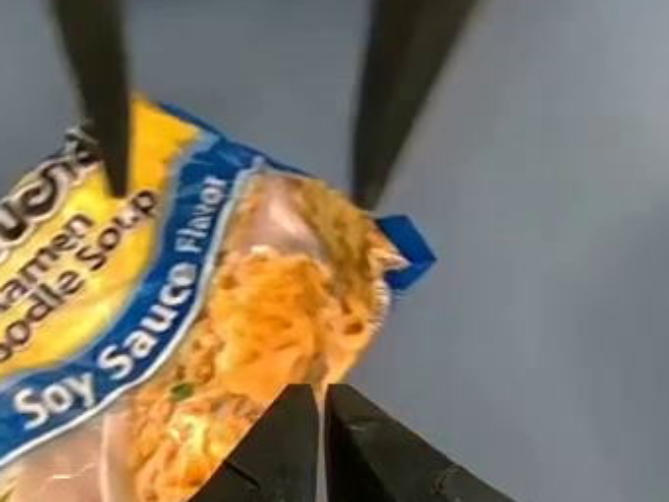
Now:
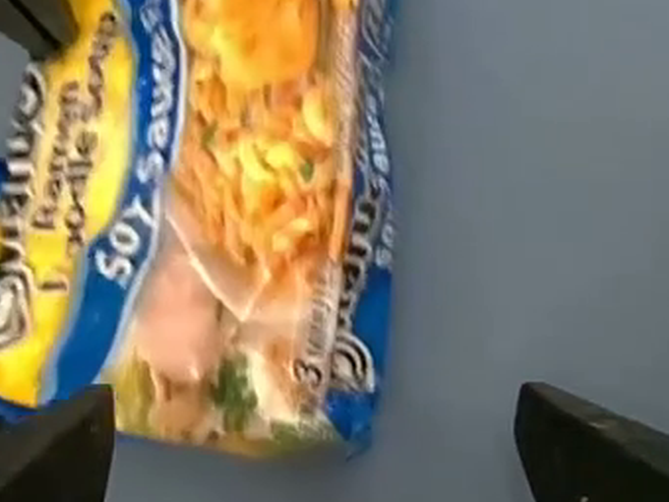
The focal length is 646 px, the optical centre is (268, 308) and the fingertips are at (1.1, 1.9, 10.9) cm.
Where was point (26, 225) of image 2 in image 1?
out of view
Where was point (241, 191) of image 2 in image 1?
[177, 452]
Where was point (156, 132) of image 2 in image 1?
[138, 341]
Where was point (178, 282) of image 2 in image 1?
[78, 467]
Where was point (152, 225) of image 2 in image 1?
[88, 409]
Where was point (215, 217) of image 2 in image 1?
[143, 450]
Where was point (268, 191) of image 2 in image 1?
[195, 468]
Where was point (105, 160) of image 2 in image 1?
[79, 313]
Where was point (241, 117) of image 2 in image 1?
[212, 404]
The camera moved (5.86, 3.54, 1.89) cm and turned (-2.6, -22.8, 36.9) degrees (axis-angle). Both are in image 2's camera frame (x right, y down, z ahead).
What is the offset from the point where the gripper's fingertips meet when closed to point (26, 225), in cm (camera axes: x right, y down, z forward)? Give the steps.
Match in image 1: out of view, so can't triangulate
Depth by eye ≈ 15.9 cm
Right of the camera = (x - centre x) * depth / focal length = (26 - 268) * 15.9 / 646 = -6.0 cm
Down from the camera = (y - centre y) * depth / focal length = (225 - 308) * 15.9 / 646 = -2.0 cm
Offset = (right, down, depth) - fingertips = (-6.0, -2.0, 15.9) - (1.1, 1.9, 10.9) = (-7.1, -3.9, 5.0) cm
Between the fingers? no
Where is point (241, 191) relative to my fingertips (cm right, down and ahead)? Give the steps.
Match in image 1: (177, 452)
Lens distortion: small
With the camera's turn undone = (177, 452) rotated by (2.6, 22.8, -36.9) degrees = (522, 373)
Disparity in x = 522 - 241 = 281 px
Pixels from centre = 522 - 268 = 254 px
Depth = (focal length * move right - pixels from centre * move ahead) / disparity = (646 * 5.86 - 254 * 1.89) / 281 = (3785.56 - 480.06) / 281 = 3305.5 / 281 = 11.8 cm
Right of the camera = (x - centre x) * depth / focal length = (241 - 268) * 11.8 / 646 = -0.5 cm
Down from the camera = (y - centre y) * depth / focal length = (191 - 308) * 11.8 / 646 = -2.1 cm
Offset = (right, down, depth) - fingertips = (-0.5, -2.1, 11.8) - (1.1, 1.9, 10.9) = (-1.6, -4.0, 0.9) cm
Between the fingers? no
